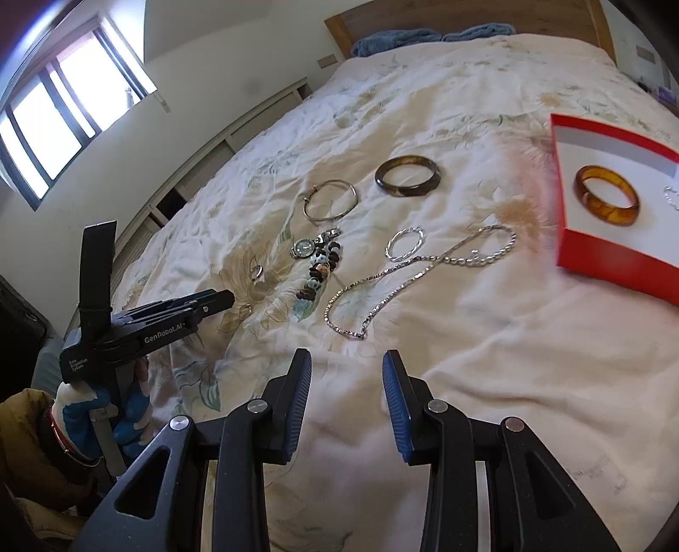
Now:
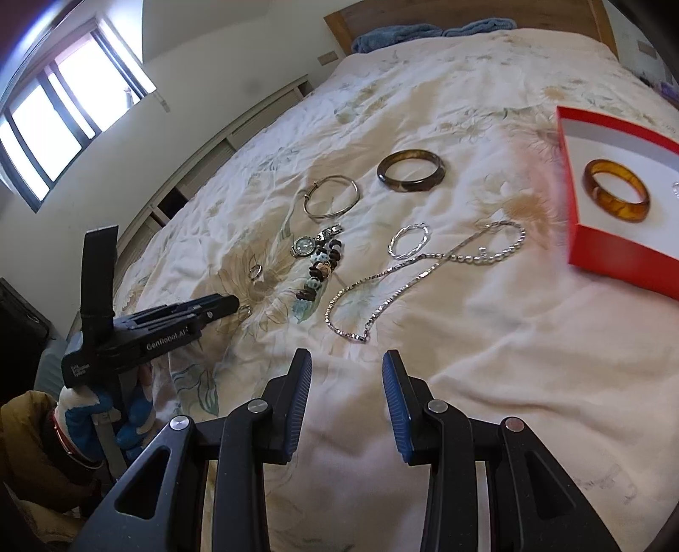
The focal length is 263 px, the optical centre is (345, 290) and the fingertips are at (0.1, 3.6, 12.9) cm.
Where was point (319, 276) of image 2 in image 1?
[318, 277]
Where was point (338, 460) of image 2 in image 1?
[337, 450]
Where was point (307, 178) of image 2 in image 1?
[307, 182]
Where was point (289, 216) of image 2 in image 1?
[289, 218]
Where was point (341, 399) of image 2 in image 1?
[340, 393]
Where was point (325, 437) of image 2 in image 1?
[324, 429]
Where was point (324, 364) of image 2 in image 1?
[323, 360]
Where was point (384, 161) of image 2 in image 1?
[382, 166]
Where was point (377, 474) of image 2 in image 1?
[375, 463]
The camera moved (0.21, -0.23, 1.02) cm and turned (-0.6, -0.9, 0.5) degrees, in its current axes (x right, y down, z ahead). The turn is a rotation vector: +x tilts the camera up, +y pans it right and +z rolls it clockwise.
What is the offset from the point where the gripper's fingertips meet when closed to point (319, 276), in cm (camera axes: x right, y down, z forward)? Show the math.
Match in image 1: (318, 277)
Lens distortion: small
With the camera's turn undone = (318, 277) rotated by (0.6, 0.9, -0.5) degrees = (322, 274)
Disparity in x = 322 - 319 = 3 px, too small to triangulate
Estimated depth ≈ 22.7 cm
Right of the camera = (x - centre x) * depth / focal length = (319 - 345) * 22.7 / 263 = -2.2 cm
Down from the camera = (y - centre y) * depth / focal length = (276 - 290) * 22.7 / 263 = -1.2 cm
Offset = (right, down, depth) - fingertips = (-2.2, -1.2, 22.7) - (0.1, 3.6, 12.9) = (-2.3, -4.8, 9.8) cm
Would the fingertips close on that exact spot? no
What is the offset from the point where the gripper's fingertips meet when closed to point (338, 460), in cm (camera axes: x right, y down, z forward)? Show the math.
Match in image 1: (337, 450)
Lens distortion: too large to triangulate
Estimated depth ≈ 12.4 cm
Right of the camera ≈ -0.4 cm
Down from the camera ≈ 9.5 cm
Offset = (right, down, depth) - fingertips = (-0.4, 9.5, 12.4) - (0.1, 3.6, 12.9) = (-0.5, 5.9, -0.5) cm
Would the fingertips close on that exact spot? no
